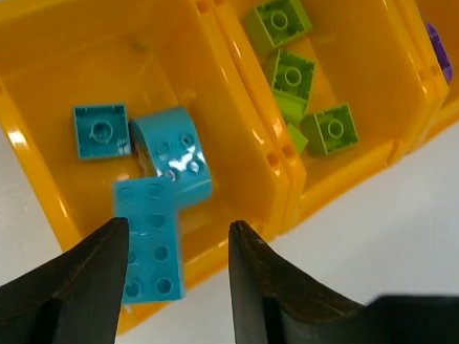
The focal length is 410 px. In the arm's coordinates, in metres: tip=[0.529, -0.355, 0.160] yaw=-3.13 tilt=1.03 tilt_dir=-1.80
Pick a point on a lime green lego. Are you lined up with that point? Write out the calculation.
Lime green lego: pixel (277, 20)
Where the gripper would land, going straight down: (138, 226)
Error right in the image ≈ 0.108 m
Error up in the image ≈ 0.145 m
Image right, in the arm's axes = (cos(yaw), sin(yaw)) = (cos(-3.13), sin(-3.13)) = (-1.000, -0.012)
Image up, in the arm's axes = (-sin(yaw), cos(yaw)) = (0.012, -1.000)
Move = error right × image right + error up × image up = 0.108 × (-1.000, -0.012) + 0.145 × (0.012, -1.000) = (-0.106, -0.146) m
Target = tip + move = (0.529, -0.355) + (-0.106, -0.146) = (0.423, -0.501) m
Distance to move = √((-0.106)² + (-0.146)²) = 0.180 m
Lined up (within 0.02 m)? 0.180 ≥ 0.02, so no
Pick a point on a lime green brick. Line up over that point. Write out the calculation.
Lime green brick: pixel (289, 72)
Where the gripper would land, going straight down: (138, 226)
Error right in the image ≈ 0.117 m
Error up in the image ≈ 0.108 m
Image right, in the arm's axes = (cos(yaw), sin(yaw)) = (cos(-3.13), sin(-3.13)) = (-1.000, -0.012)
Image up, in the arm's axes = (-sin(yaw), cos(yaw)) = (0.012, -1.000)
Move = error right × image right + error up × image up = 0.117 × (-1.000, -0.012) + 0.108 × (0.012, -1.000) = (-0.116, -0.109) m
Target = tip + move = (0.529, -0.355) + (-0.116, -0.109) = (0.413, -0.464) m
Distance to move = √((-0.116)² + (-0.109)²) = 0.159 m
Lined up already (within 0.02 m)? 0.159 ≥ 0.02, so no
